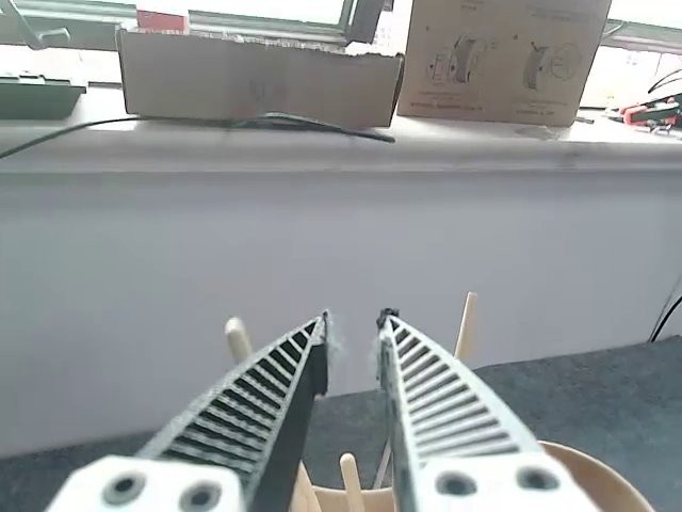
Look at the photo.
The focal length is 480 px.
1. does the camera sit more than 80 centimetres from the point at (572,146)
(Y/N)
N
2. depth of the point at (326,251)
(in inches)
16.4 inches
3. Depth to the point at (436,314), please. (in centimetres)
49.8 centimetres
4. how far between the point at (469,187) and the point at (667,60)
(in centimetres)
96.7 centimetres
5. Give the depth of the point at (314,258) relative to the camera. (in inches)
16.4 inches
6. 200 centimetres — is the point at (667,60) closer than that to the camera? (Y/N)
Y
